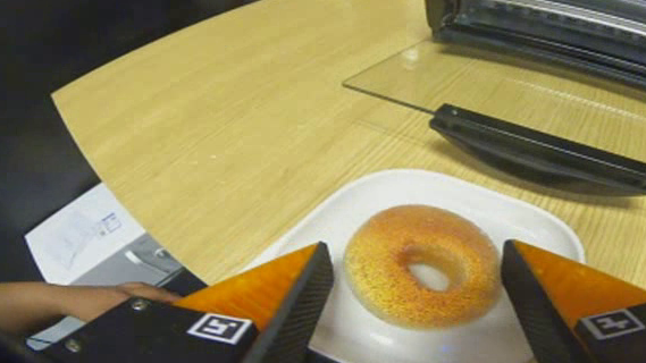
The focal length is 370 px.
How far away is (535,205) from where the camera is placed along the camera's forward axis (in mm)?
174

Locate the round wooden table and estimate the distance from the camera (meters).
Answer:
[226,120], 0.308 meters

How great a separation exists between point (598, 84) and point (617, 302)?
10.43 inches

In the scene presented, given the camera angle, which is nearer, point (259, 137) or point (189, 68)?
point (259, 137)

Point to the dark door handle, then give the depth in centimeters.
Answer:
(546, 150), 17.4 centimeters

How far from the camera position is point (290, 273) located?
0.432 feet

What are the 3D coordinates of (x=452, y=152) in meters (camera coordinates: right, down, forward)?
(0.086, -0.021, 0.238)

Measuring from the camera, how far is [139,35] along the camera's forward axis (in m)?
0.766

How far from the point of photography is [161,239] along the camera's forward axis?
0.220 meters

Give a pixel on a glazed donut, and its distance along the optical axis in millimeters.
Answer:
[424, 264], 157 millimeters

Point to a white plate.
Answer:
(407, 359)

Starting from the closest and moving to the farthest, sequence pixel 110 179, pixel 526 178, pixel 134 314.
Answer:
pixel 134 314 < pixel 526 178 < pixel 110 179

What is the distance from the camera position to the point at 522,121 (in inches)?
9.27

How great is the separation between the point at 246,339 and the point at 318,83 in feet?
0.929

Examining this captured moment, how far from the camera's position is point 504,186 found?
207 millimetres

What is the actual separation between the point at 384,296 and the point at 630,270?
133 millimetres

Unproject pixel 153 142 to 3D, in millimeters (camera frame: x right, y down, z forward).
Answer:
(-149, -32, 299)

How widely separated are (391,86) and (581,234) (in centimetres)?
20.4

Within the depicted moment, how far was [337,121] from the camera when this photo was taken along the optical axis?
0.282 meters

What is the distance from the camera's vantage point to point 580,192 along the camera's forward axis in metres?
0.179

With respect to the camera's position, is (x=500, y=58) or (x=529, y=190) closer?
(x=529, y=190)
